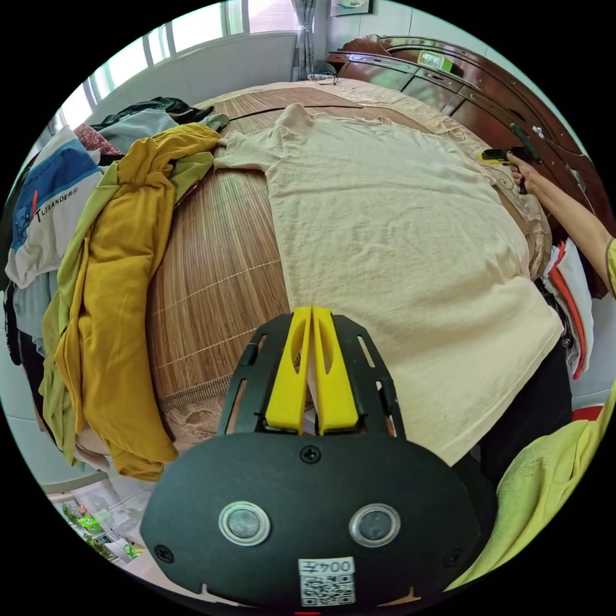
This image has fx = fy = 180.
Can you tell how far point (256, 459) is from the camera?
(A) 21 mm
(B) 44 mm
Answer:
(B)
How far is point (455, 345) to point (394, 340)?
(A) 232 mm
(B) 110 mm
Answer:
(B)
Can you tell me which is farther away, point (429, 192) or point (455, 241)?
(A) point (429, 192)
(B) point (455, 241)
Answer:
(A)
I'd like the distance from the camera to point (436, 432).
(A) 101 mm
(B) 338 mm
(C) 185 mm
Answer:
(C)
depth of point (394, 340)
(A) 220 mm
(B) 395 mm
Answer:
(A)
